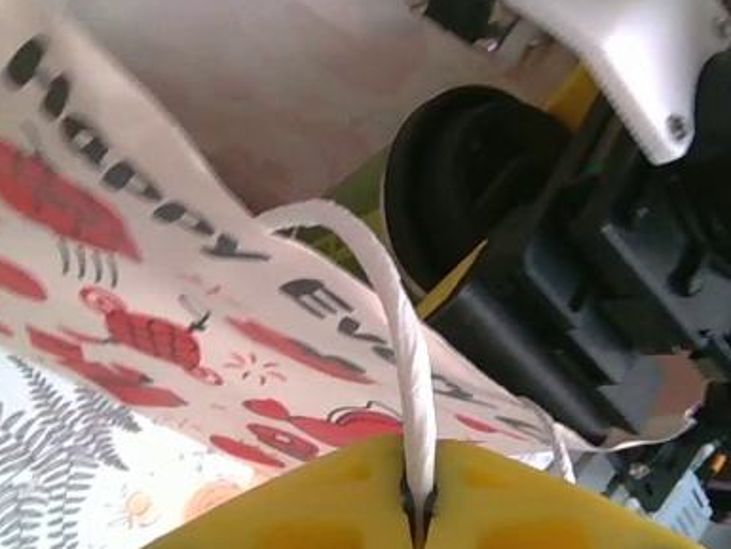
The distance from the camera to point x=14, y=321 is 316 mm.
The depth at point x=37, y=192 is 197 mm.
The camera is separated from point x=578, y=227 by 156 mm.
The distance from the camera to point x=650, y=164 is 163 mm.
The range offset of point x=177, y=430 beyond point x=29, y=16 is 254 mm.
Point x=67, y=485 has a depth from the camera of 364 mm.
Measured in 3D, the distance from point x=650, y=164 to point x=578, y=227 is 25 mm.
